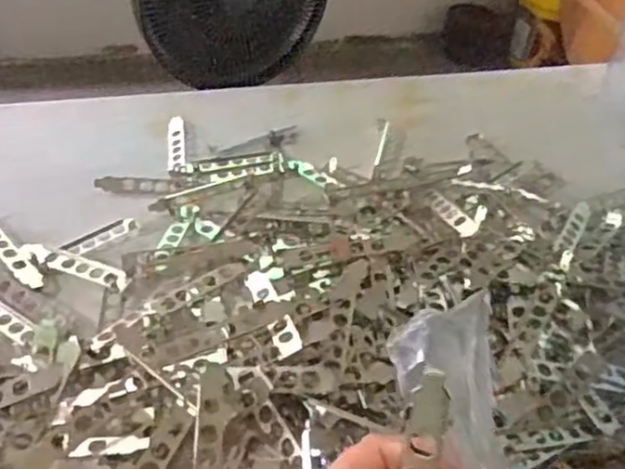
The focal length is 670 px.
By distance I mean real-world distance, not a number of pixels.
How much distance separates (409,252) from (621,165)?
376 mm

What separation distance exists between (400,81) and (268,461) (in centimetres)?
66.0

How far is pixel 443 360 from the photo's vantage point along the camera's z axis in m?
0.345

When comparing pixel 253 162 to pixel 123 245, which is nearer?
pixel 123 245

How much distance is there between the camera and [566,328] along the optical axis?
1.911 feet

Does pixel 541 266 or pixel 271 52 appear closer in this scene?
pixel 541 266

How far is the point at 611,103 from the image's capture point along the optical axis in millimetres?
844

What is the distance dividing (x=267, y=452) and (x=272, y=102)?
53.6cm

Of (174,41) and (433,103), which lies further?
(174,41)

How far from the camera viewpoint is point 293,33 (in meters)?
1.237

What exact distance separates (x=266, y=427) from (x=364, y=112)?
50.8 centimetres

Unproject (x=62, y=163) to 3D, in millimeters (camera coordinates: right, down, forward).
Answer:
(-279, -79, 736)

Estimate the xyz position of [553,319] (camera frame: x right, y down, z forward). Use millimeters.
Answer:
(205, 72, 582)

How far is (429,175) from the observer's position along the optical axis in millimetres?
772

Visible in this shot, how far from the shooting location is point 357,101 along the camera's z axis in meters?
0.917

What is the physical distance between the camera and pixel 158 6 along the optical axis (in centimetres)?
112.1

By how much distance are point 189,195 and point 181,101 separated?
8.30 inches

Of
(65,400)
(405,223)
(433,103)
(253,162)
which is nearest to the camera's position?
(65,400)

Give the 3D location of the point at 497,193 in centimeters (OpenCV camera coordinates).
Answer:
(20.1, -4.5, 73.7)

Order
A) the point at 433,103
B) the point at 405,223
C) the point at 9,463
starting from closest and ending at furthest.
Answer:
the point at 9,463, the point at 405,223, the point at 433,103

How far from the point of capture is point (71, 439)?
0.459 meters

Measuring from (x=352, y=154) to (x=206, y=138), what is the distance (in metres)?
0.177

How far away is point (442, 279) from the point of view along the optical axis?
0.602m
